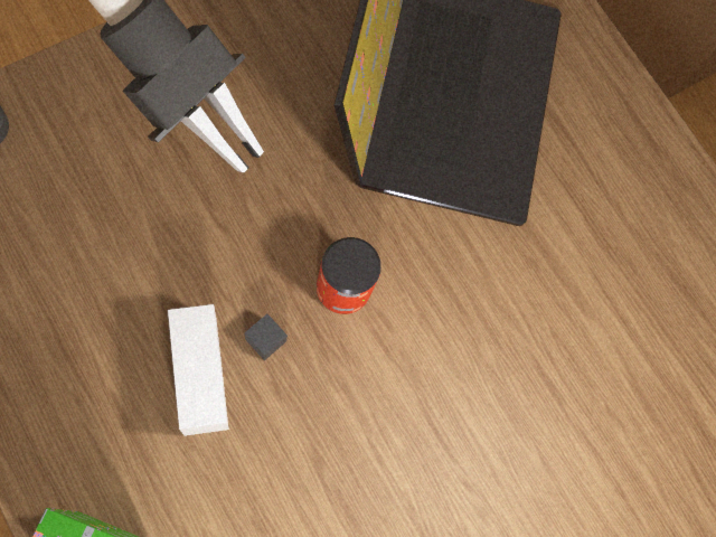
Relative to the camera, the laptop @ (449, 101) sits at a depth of 127 centimeters.
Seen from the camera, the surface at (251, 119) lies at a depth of 124 centimeters.
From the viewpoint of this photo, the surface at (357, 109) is 111 centimeters away.
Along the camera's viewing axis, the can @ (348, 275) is 108 centimeters out.
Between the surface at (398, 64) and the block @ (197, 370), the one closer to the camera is the block @ (197, 370).
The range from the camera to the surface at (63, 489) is 107 centimeters.
